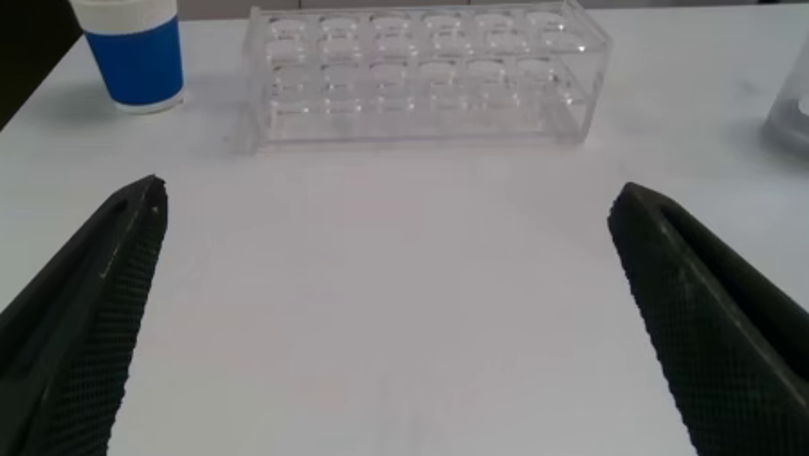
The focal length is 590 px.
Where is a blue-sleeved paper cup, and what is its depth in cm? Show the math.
Position in the image: (130, 26)
Endpoints: (90, 48), (178, 39)
Apparent size = √((178 - 90)² + (48 - 39)²) = 88 px
True size ≈ 6.3 cm
Distance = focal length × true size / apparent size = 590 × 6.3 / 88 = 42.2 cm
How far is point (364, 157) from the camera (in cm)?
40.7
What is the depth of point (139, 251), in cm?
10.4
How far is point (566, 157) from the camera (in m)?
0.401
